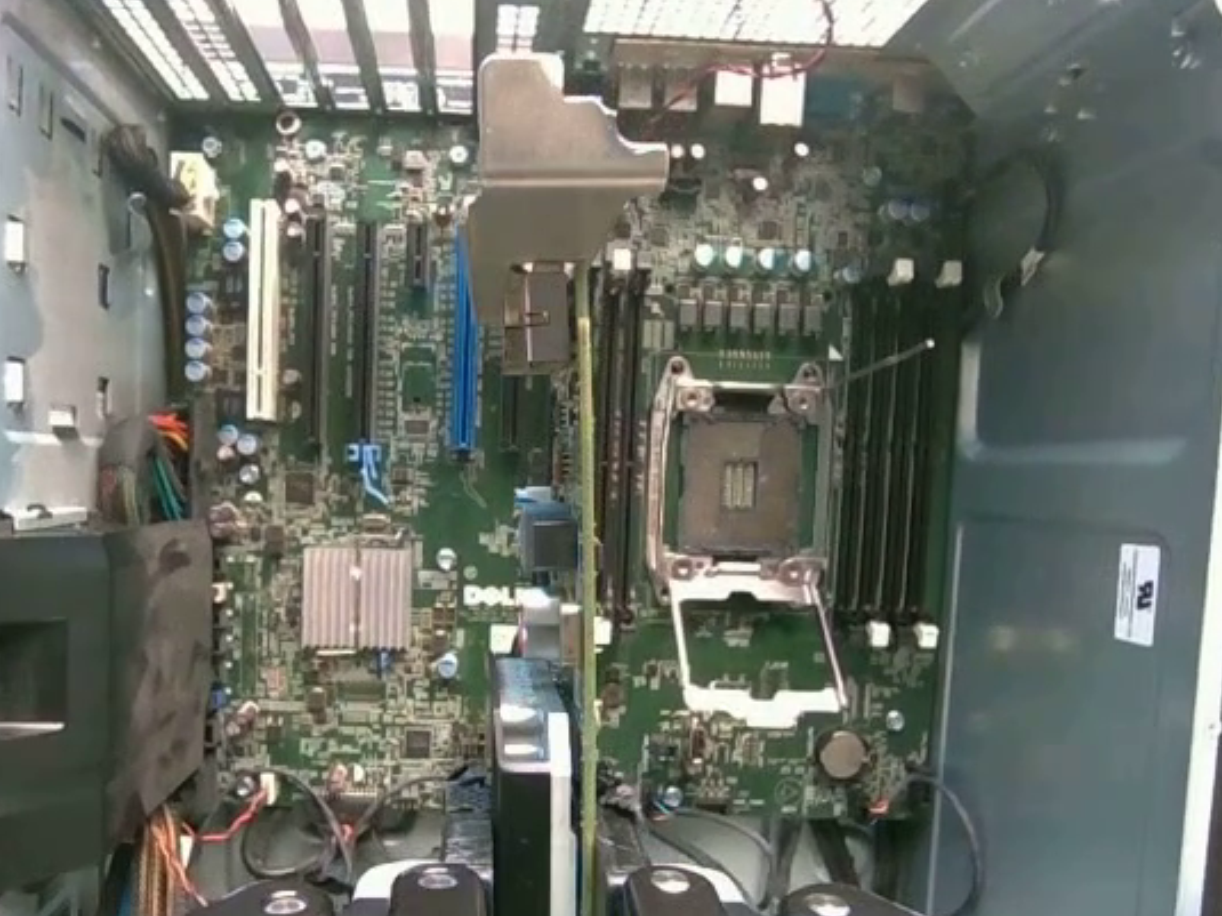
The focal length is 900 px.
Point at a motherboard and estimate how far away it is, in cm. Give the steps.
Pixel: (387, 501)
Opposite edges: (193, 424), (946, 457)
Size in pixels = √((946 - 193)² + (457 - 424)²) = 754 px
Physical size ≈ 31.1 cm
Distance = focal length · physical size / size in pixels = 900 · 31.1 / 754 = 37.1 cm
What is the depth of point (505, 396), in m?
0.370
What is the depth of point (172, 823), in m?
0.322
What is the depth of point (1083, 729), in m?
0.292
